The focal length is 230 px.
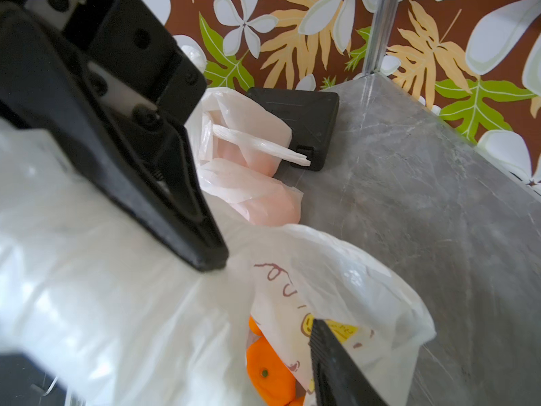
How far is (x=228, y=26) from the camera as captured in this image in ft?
1.681

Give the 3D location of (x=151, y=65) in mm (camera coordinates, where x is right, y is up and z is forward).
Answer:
(-52, 56, 97)

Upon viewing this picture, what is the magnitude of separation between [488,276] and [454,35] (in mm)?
447

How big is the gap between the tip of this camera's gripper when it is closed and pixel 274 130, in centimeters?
34.6

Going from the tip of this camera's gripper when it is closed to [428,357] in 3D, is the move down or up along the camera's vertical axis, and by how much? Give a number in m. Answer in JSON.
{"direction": "down", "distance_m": 0.137}

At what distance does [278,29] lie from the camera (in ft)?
1.823

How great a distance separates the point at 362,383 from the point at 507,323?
398mm

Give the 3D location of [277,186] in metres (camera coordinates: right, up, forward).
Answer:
(0.010, 0.023, 0.345)

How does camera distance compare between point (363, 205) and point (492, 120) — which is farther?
point (492, 120)

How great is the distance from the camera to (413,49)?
0.585m

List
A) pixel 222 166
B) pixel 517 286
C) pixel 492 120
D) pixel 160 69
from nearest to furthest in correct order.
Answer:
pixel 160 69
pixel 222 166
pixel 517 286
pixel 492 120

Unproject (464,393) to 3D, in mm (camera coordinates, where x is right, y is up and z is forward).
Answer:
(231, -214, 285)

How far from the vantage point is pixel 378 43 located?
0.650 m

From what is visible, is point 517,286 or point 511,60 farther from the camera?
point 511,60

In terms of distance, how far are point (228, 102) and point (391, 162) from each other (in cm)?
35.1

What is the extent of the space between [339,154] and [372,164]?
0.230 feet

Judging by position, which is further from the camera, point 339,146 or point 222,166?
point 339,146

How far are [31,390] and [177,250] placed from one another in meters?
0.489

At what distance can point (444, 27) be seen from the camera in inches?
19.69

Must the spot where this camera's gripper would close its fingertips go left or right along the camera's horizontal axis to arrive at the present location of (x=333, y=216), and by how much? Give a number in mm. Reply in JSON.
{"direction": "right", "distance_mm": 121}

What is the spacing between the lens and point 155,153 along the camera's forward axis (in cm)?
9.6

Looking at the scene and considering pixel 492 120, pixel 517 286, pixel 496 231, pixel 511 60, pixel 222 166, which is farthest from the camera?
pixel 492 120

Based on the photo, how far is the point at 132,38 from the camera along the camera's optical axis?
0.289 feet

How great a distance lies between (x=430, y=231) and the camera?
0.396 metres

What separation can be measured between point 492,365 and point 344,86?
0.612m

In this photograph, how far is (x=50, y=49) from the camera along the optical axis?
58mm

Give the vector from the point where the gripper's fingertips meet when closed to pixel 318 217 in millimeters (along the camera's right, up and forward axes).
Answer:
(92, 26, 337)
